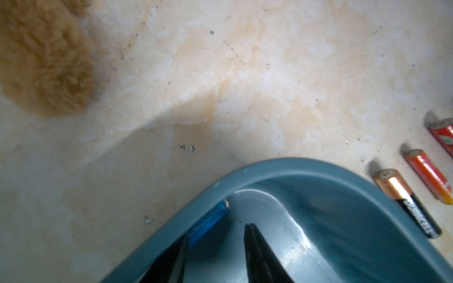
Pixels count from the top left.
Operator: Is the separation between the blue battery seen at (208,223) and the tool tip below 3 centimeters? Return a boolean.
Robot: true
